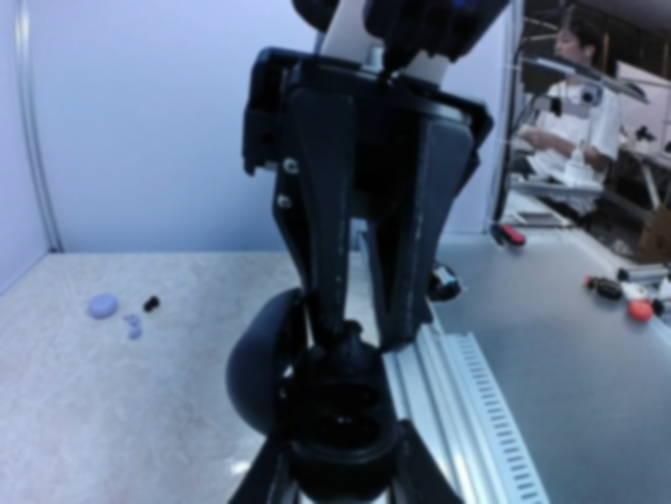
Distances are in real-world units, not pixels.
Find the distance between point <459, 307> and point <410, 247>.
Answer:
18.0 inches.
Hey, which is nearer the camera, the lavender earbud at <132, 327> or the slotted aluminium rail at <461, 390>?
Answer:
The slotted aluminium rail.
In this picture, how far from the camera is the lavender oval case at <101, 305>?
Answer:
19.3 inches.
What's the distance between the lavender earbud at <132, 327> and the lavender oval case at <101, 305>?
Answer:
3.3 inches.
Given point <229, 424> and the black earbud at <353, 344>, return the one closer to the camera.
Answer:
The black earbud at <353, 344>.
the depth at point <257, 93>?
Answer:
5.3 inches.
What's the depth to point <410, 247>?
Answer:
4.3 inches.
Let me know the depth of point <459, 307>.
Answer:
20.8 inches.
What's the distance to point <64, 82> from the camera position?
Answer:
22.8 inches.
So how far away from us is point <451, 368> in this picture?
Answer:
16.4 inches.
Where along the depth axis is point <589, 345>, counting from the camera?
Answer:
16.9 inches.
